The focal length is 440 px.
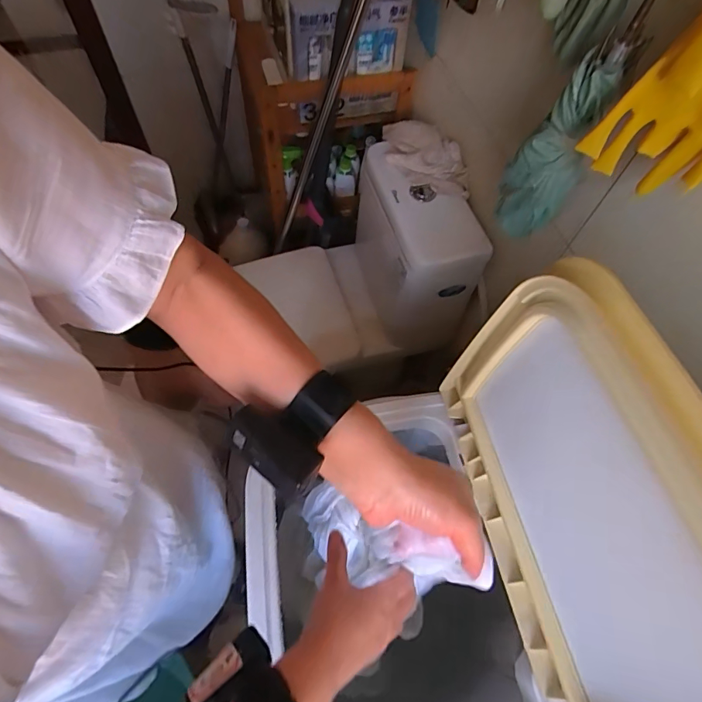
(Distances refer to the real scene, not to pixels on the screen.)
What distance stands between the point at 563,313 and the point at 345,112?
872 mm

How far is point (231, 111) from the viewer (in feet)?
4.626

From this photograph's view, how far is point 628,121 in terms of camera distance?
0.412 m

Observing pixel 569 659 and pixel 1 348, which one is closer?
pixel 1 348

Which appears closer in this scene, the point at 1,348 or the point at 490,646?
the point at 1,348

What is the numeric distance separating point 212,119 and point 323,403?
126.4cm

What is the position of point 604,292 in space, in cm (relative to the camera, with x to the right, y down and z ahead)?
(17.4, -4.1, 30.4)

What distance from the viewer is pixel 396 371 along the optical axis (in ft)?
4.025

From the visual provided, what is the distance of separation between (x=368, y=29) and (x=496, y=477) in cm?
89.9

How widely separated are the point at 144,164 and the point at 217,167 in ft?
4.381

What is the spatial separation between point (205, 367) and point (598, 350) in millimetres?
306

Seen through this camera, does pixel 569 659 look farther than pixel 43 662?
Yes

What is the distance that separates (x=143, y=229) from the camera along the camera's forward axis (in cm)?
25.4

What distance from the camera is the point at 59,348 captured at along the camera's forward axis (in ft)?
0.776

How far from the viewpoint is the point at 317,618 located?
393mm

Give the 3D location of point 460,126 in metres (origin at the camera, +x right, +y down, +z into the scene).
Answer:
(0.260, -0.533, 1.021)

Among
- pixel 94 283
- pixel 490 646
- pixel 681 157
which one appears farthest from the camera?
pixel 490 646

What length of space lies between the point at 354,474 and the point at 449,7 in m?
0.859

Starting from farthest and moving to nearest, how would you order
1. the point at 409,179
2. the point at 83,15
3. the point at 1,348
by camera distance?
1. the point at 83,15
2. the point at 409,179
3. the point at 1,348

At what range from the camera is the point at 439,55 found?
90.6cm

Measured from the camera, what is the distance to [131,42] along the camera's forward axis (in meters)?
1.124

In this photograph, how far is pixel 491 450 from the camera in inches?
21.75

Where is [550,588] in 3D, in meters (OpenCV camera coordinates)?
(0.213, 0.251, 0.483)
